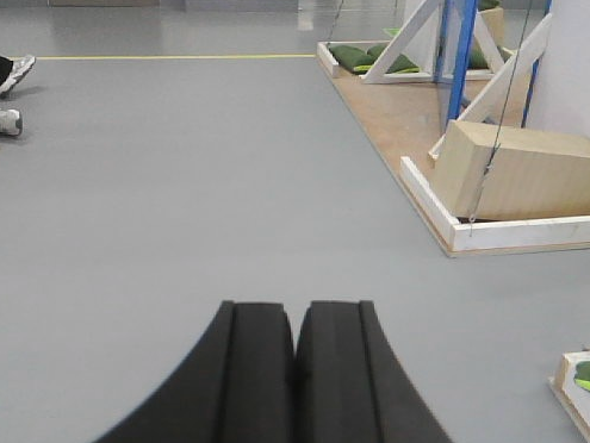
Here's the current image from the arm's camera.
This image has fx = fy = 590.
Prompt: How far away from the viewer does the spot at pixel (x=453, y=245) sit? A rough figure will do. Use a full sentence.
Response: From the lens, the spot at pixel (x=453, y=245) is about 1.7 metres away.

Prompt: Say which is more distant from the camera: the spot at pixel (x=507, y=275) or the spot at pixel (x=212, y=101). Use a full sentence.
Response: Of the spot at pixel (x=507, y=275) and the spot at pixel (x=212, y=101), the camera is farther from the spot at pixel (x=212, y=101).

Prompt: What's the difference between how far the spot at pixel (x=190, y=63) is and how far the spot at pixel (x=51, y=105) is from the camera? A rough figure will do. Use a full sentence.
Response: Seen from the camera, the spot at pixel (x=190, y=63) lies further off than the spot at pixel (x=51, y=105) by about 0.7 metres.

